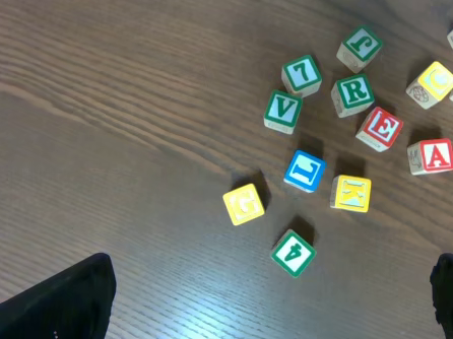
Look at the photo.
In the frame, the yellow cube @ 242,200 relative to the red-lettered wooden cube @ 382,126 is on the left.
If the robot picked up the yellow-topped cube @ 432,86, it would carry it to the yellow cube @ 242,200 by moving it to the left in the frame.
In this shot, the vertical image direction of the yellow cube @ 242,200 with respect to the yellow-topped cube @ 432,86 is down.
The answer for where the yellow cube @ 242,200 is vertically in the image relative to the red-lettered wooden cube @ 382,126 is down.
